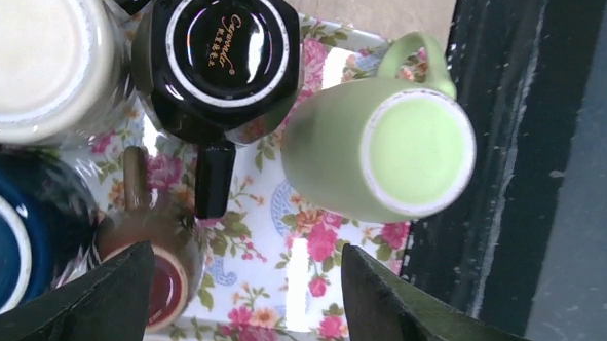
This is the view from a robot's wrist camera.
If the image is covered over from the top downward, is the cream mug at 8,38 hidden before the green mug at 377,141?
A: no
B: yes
B
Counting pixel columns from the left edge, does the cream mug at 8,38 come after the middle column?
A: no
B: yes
A
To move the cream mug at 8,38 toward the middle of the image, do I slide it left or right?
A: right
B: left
A
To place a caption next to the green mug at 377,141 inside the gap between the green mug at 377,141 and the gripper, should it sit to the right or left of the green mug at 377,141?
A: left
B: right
A
